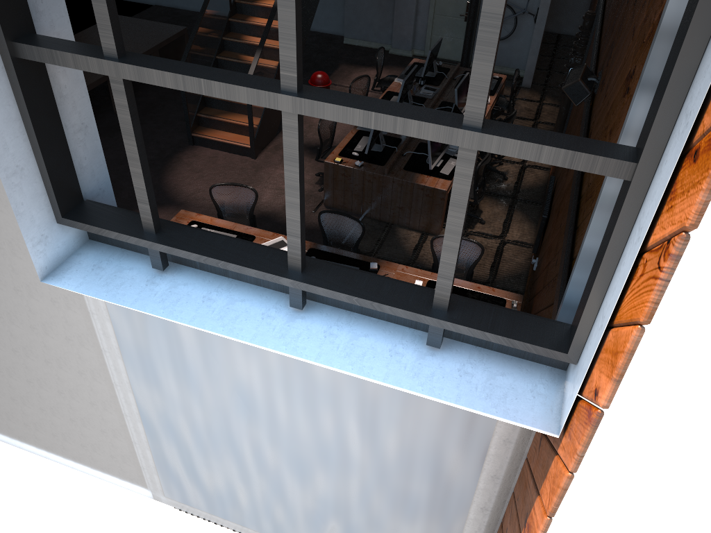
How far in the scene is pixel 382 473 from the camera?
391 centimetres

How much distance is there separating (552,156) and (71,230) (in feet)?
7.32

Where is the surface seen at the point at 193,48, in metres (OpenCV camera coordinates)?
(-2.50, -3.35, 9.48)

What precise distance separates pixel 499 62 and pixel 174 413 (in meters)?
10.9

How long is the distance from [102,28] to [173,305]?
45.8 inches

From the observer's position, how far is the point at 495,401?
240 centimetres

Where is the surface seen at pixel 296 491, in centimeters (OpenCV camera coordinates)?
(-43, 161, 443)

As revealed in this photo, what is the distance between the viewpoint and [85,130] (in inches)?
113

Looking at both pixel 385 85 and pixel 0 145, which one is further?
pixel 385 85

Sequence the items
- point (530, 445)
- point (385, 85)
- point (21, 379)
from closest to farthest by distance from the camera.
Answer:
point (530, 445) → point (21, 379) → point (385, 85)

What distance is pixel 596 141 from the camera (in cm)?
188

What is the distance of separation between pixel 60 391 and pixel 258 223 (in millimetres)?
4198

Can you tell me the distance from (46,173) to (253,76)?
1123 millimetres

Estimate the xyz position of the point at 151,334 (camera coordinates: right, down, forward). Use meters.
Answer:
(-1.27, 0.42, 3.84)

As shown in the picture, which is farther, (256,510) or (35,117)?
(256,510)

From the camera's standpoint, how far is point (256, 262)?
2.61 meters

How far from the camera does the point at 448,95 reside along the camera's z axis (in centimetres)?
1023

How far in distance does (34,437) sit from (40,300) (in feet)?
6.78

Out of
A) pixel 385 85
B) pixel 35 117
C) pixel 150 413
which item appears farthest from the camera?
pixel 385 85

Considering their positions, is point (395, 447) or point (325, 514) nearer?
point (395, 447)

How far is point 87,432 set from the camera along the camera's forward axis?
5.01m

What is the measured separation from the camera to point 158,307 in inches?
107

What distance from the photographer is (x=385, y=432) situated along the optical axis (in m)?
3.63
